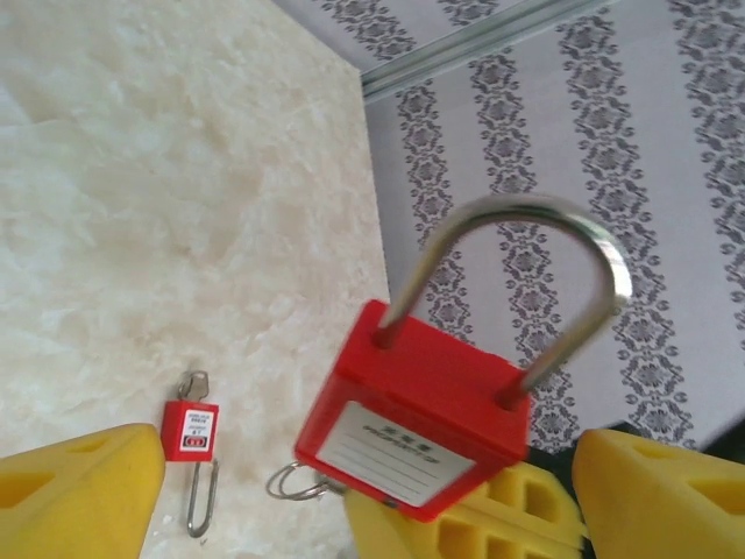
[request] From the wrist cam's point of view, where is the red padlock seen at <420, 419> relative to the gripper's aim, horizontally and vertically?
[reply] Right 0.010 m, up 0.012 m
